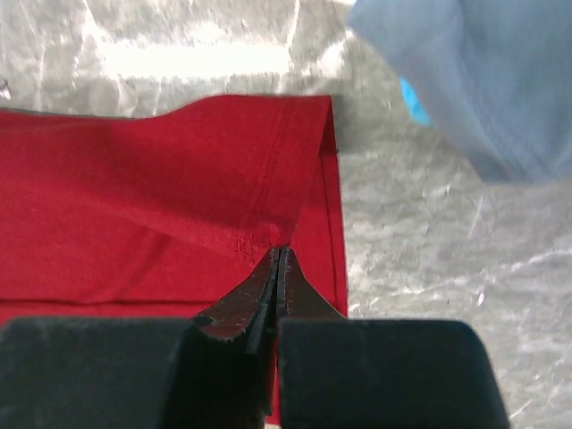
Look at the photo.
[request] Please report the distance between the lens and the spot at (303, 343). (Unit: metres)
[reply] Roughly 0.032m
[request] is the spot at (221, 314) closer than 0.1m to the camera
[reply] Yep
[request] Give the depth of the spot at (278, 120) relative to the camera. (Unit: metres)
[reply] Roughly 0.199m
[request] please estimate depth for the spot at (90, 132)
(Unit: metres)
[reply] Roughly 0.228m
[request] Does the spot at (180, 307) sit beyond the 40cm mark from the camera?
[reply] Nope
